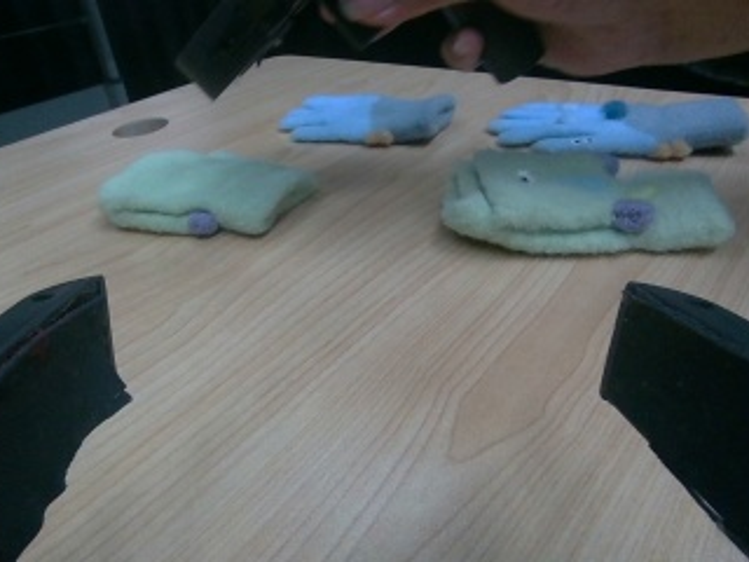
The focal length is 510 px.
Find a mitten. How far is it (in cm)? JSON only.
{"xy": [370, 120], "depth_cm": 36.3}
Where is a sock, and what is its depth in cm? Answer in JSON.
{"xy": [539, 204], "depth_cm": 21.8}
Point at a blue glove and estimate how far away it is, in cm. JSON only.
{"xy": [616, 127], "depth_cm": 30.2}
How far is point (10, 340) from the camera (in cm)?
7.1
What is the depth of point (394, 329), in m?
0.195
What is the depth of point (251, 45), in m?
0.212
